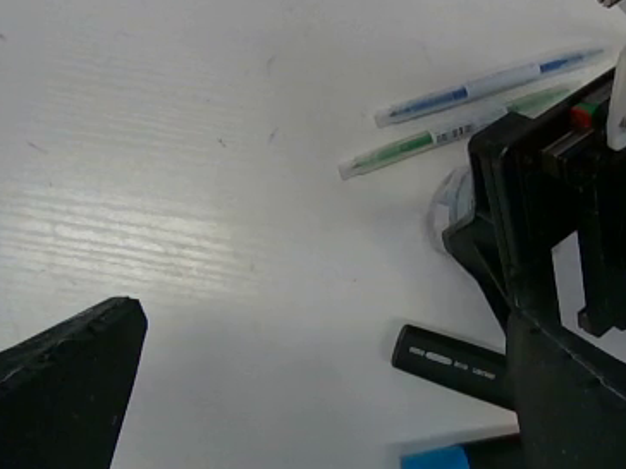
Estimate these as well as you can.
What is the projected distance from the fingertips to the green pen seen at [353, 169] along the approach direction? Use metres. About 0.180 m along the axis.
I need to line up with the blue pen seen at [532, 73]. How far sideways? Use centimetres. Should be 11.1 cm to the right.
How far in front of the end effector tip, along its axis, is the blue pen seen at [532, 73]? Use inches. The blue pen seen at [532, 73]: 9.6 in.
